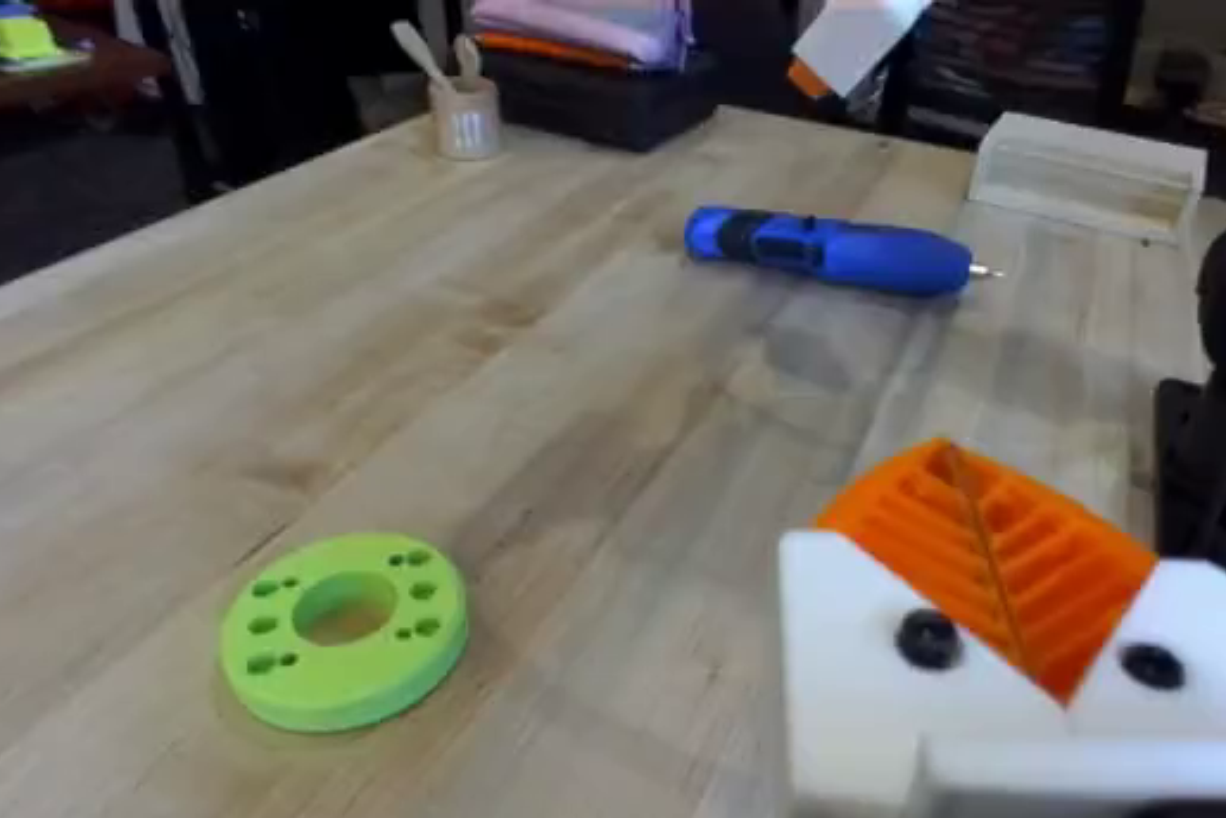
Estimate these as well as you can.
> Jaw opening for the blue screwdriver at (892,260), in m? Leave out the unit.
0.043
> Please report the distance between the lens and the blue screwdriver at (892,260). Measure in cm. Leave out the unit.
59.7
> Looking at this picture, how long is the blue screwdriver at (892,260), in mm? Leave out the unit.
232
